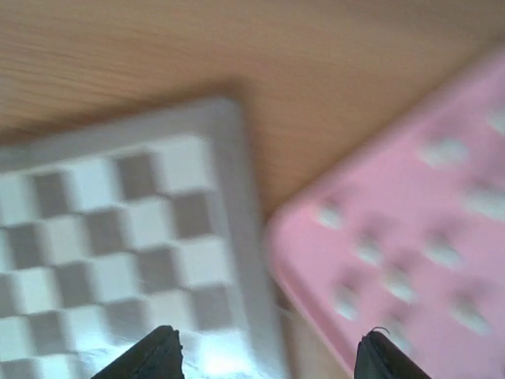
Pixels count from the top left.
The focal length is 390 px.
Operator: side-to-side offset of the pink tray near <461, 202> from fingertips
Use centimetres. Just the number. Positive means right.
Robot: 12.2
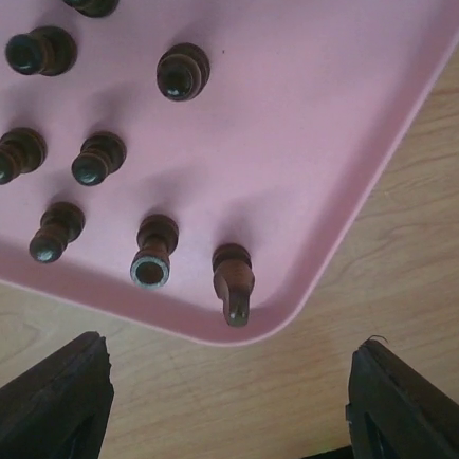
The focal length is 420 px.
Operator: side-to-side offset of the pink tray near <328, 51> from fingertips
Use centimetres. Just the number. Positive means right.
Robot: 3.2
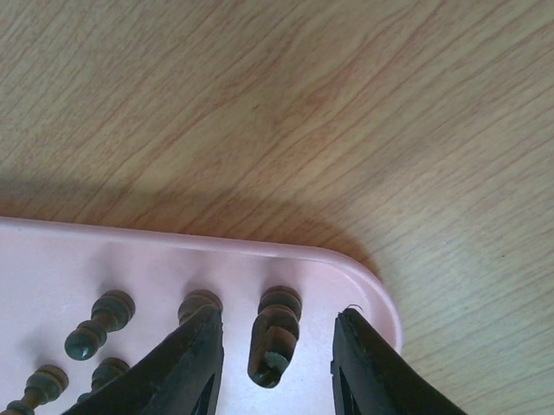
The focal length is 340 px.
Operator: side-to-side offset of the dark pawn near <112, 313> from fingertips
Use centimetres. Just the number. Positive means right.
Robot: -6.5
